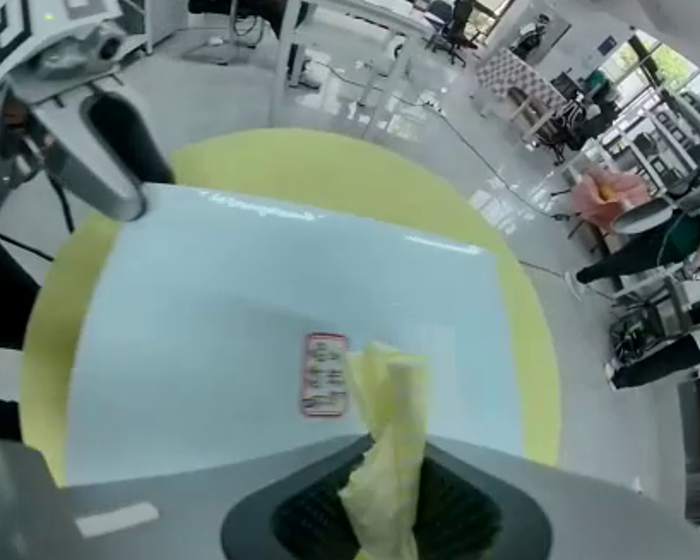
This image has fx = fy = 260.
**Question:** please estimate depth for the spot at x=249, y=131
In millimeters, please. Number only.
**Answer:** 314

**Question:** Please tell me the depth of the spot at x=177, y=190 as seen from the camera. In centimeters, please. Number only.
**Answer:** 18.0

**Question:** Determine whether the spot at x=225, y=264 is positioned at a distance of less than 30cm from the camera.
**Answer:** Yes.

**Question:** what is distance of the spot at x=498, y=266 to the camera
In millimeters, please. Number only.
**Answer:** 331

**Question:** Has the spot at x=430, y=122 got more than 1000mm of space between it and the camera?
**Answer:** Yes.

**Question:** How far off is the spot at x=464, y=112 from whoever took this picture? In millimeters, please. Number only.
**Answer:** 2406

